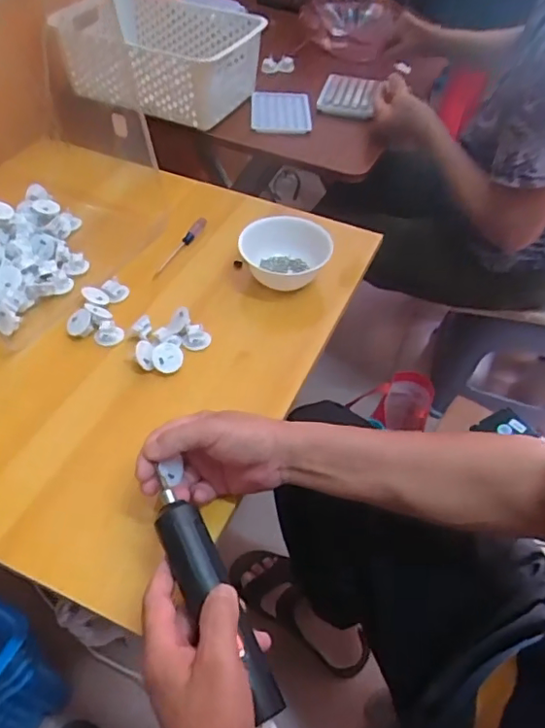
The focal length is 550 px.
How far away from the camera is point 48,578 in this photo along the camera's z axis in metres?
0.457

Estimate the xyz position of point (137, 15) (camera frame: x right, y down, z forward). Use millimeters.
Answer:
(-230, -593, 969)

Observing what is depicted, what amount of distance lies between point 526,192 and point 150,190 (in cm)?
52.7

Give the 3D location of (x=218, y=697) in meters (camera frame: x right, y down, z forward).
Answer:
(-0.032, 0.199, 0.322)

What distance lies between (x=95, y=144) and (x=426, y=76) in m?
0.668

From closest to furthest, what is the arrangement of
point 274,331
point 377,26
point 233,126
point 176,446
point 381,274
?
point 176,446 < point 274,331 < point 233,126 < point 381,274 < point 377,26

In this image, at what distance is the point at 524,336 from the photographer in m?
1.010

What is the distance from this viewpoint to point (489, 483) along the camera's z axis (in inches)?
17.15

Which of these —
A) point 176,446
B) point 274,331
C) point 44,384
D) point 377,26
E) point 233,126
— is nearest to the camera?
point 176,446

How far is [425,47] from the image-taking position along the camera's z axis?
997 mm

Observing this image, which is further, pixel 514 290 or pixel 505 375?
pixel 505 375

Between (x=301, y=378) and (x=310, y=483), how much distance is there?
173 mm

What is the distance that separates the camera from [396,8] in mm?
1213

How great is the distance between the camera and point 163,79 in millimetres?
858

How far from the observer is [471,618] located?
505 millimetres

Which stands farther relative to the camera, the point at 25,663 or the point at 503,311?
the point at 503,311

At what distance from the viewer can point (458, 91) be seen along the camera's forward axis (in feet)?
4.081

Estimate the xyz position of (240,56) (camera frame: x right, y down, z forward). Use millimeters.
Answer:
(-53, -510, 942)

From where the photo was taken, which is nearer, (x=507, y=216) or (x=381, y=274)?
(x=507, y=216)

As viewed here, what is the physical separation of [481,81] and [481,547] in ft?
3.572

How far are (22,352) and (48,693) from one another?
50.3 cm

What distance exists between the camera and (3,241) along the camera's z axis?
0.684 meters

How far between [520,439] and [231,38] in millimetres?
830
